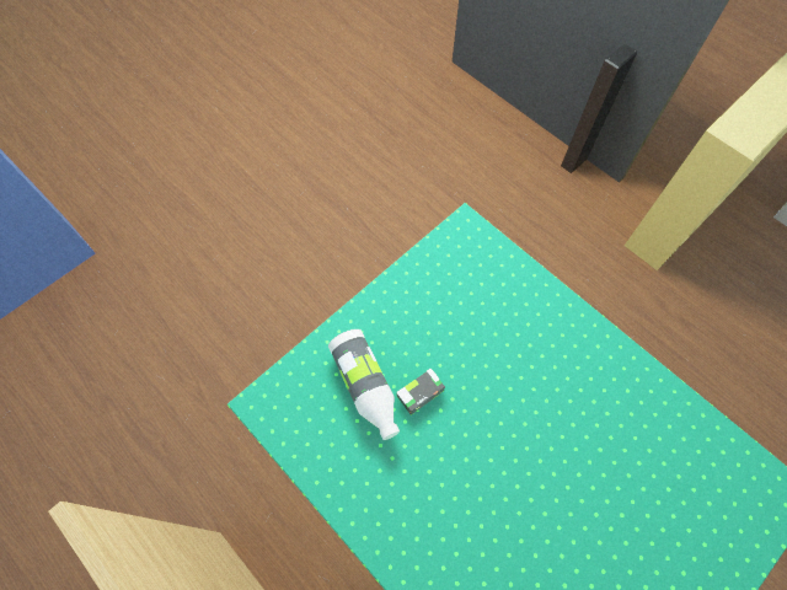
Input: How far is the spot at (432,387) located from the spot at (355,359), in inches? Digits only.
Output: 5.5
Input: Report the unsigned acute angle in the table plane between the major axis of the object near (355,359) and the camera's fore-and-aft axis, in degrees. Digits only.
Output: 26
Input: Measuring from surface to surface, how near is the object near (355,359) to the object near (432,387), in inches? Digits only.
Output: 0.3
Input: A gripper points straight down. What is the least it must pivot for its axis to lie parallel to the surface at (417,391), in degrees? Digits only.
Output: 90
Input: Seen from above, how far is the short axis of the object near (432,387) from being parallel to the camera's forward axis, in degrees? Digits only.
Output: 36
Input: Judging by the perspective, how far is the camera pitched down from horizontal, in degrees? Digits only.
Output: 65
